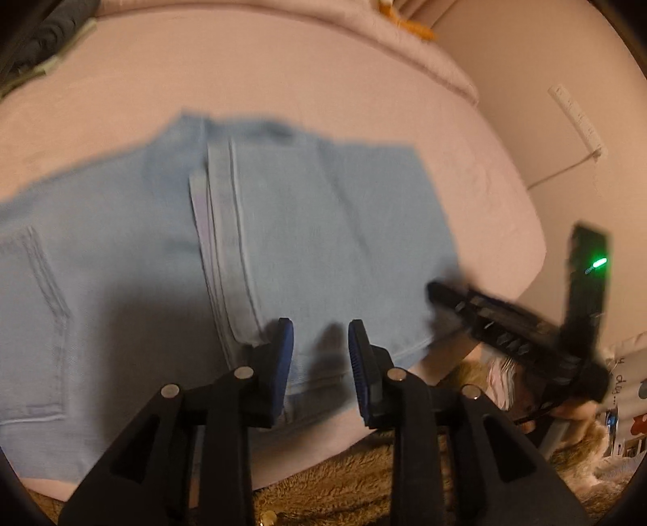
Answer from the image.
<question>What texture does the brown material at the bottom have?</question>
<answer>Fuzzy and plush</answer>
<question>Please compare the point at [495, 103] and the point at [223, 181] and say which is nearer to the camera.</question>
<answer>point at [223, 181]</answer>
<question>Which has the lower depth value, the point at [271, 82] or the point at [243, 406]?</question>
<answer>point at [243, 406]</answer>
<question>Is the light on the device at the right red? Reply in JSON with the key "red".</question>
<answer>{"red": false}</answer>
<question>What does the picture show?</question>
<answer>A black robot gripper is held over a light blue garment spread on a pink padded surface, with another black gripper device at the right.</answer>
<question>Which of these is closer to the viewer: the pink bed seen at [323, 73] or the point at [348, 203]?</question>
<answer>point at [348, 203]</answer>
